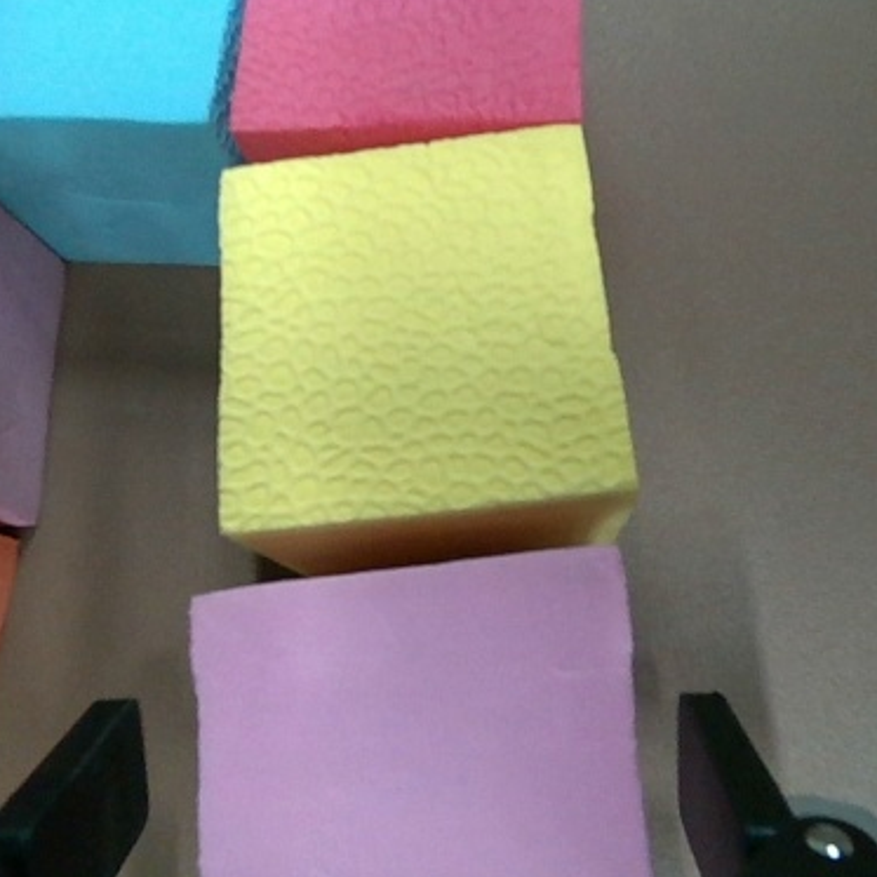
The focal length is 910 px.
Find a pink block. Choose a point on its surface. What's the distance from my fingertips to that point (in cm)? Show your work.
Where the fingertips would meet: at (413, 722), depth: about 16.4 cm
Pink block: at (414, 753), depth: about 11.6 cm
Ahead = object depth - fingertip depth = 11.6 - 16.4 = -4.8 cm
Right of the fingertips: about 0.3 cm
Down from the fingertips: about -1.3 cm
Total distance = sqrt(ahead^2 + right^2 + down^2) = sqrt((-4.8)^2 + 0.3^2 + (-1.3)^2) = 5.0 cm
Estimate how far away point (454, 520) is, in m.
0.129
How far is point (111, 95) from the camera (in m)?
0.158
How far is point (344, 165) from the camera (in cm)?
14.4
